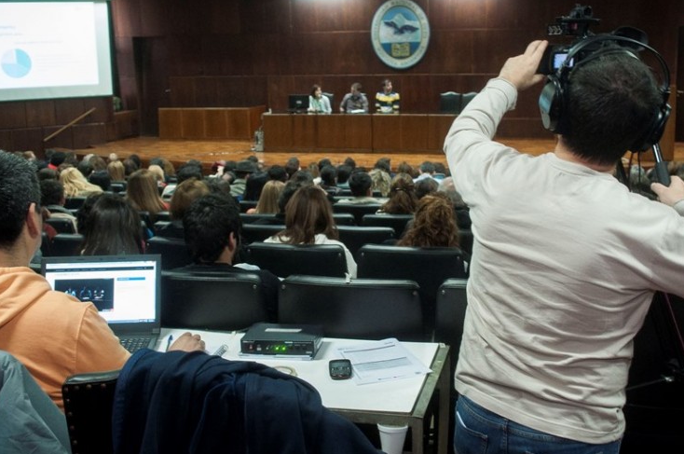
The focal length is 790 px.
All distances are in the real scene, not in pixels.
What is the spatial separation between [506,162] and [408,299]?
148 centimetres

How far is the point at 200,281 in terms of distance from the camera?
3.07 m

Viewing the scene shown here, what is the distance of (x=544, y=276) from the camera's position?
4.77ft

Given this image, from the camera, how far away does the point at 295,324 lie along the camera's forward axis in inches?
117

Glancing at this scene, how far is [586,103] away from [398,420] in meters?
1.14

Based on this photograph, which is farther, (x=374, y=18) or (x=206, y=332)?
(x=374, y=18)

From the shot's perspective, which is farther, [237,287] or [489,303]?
[237,287]

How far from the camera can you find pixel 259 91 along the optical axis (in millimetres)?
15144

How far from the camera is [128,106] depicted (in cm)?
1618

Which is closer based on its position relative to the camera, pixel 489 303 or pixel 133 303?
pixel 489 303

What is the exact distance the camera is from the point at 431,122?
12333 millimetres

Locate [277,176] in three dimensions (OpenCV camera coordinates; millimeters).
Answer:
(-540, -423, 6658)

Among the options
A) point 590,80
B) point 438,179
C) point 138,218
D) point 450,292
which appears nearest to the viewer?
point 590,80

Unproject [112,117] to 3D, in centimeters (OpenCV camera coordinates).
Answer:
(-429, -205, 1502)

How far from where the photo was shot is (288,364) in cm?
260

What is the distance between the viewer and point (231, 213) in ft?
10.7

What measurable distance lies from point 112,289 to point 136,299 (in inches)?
3.8

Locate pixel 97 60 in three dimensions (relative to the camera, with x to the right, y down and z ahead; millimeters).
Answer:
(-4241, -2903, 13898)

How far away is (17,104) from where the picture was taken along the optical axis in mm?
13487

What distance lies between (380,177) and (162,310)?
392 centimetres

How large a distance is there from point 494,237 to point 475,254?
0.11m

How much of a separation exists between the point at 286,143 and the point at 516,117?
13.1 feet

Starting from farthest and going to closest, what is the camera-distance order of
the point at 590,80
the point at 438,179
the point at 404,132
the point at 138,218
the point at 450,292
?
the point at 404,132 > the point at 438,179 > the point at 138,218 > the point at 450,292 > the point at 590,80
